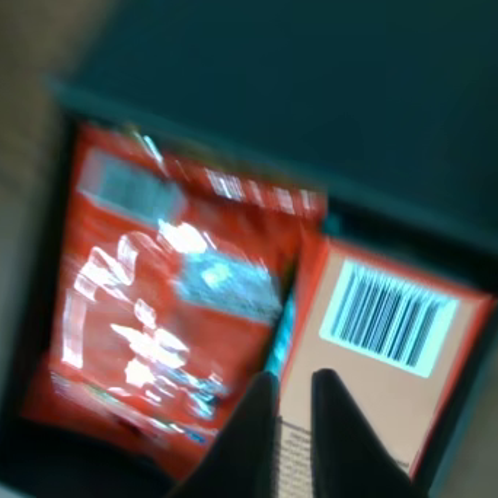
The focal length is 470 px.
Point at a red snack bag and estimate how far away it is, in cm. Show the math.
Location: (181, 252)
Opposite edges: (60, 277), (267, 341)
Apparent size = √((267 − 60)² + (341 − 277)²) = 217 px
True size ≈ 9.8 cm
Distance = focal length × true size / apparent size = 470 × 9.8 / 217 = 21.2 cm
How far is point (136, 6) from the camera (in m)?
0.199
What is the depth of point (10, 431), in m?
0.233
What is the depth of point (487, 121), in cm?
17.9
